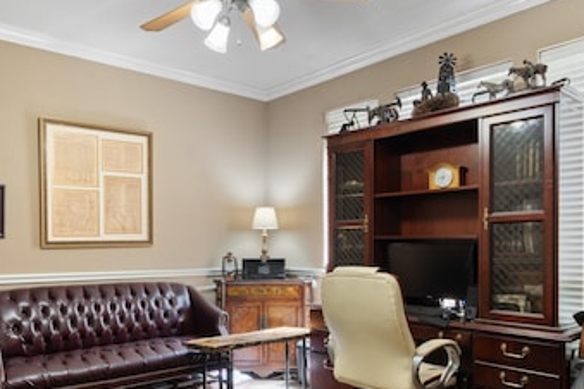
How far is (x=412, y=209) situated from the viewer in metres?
4.27

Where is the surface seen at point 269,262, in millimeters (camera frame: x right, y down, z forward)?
(-227, 670, 5058)

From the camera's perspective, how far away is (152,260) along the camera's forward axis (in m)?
4.75

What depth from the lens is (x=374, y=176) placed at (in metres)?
4.09

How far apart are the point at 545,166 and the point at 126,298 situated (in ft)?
10.4

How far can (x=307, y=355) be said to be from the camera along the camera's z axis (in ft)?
15.2

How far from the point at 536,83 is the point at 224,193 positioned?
9.83 ft

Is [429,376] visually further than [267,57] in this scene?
No

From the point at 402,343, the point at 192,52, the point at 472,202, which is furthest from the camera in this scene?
the point at 192,52

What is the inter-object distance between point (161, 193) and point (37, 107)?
129cm

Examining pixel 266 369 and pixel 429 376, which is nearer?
pixel 429 376

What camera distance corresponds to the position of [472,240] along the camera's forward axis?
12.0 ft

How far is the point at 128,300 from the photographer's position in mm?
4215

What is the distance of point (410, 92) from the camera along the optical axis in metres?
4.47

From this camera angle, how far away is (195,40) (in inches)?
172

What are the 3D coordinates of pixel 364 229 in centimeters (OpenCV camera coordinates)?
(55, 29, 412)

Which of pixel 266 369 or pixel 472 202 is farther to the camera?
pixel 266 369

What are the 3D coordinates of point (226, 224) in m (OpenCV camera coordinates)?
(-0.68, 0.32, 5.35)

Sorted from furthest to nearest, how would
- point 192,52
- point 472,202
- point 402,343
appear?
point 192,52 > point 472,202 > point 402,343

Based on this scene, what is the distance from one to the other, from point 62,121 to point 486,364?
363cm

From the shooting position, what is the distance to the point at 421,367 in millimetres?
3089

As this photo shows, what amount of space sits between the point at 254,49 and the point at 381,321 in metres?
2.71

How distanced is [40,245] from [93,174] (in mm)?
753
